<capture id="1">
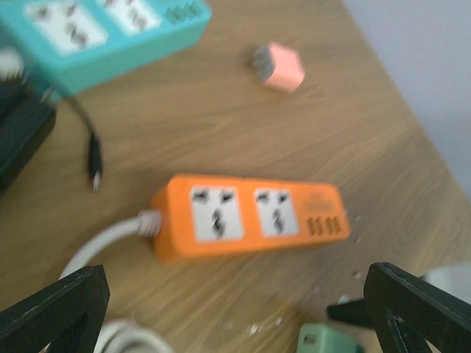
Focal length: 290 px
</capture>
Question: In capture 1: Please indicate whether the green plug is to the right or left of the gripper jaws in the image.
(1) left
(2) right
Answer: 2

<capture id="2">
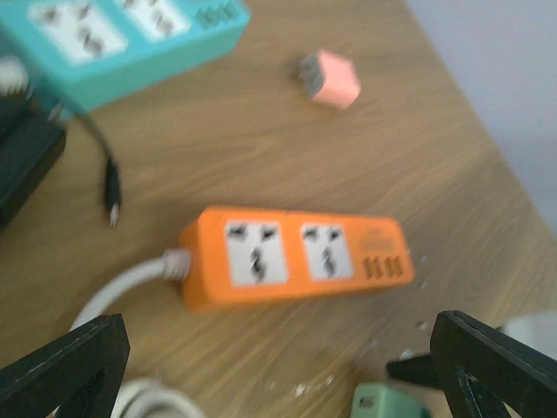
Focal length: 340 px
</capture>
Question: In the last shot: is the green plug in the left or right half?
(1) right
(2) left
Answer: 1

